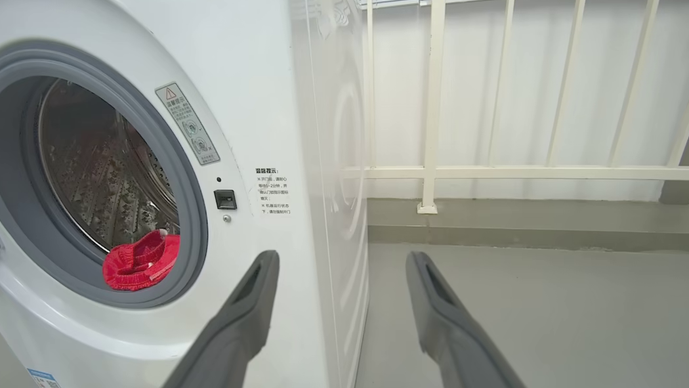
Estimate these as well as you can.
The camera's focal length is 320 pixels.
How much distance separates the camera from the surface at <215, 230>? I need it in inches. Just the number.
13.8

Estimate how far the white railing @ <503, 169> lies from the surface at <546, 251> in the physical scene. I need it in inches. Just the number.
11.6

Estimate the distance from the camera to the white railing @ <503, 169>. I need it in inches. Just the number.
42.9

